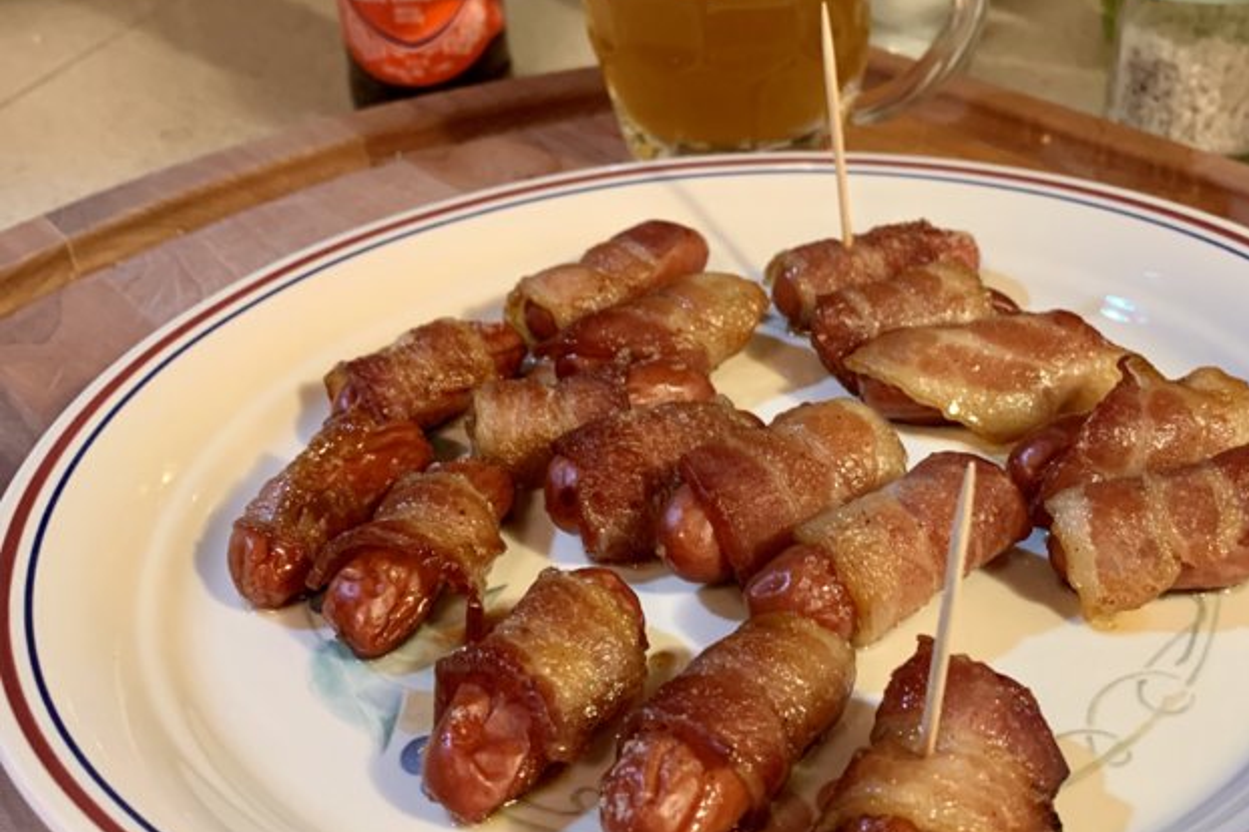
Q1. Measure the bacon-wrapped sausage seen at <942, 790> to the wooden toothpick seen at <946, 611>, straight line. Measure in centimeters. Just the number.
A1. 3.2

Q2. Tell me how far into the scene the wooden toothpick seen at <946, 611> sits, measured from the camera. Measure in centimeters. Just the number.
A2. 42.1

Q3. Checking: how far is the bacon-wrapped sausage seen at <942, 790> from my camera right now in centimeters? Just the number.
A3. 41.7

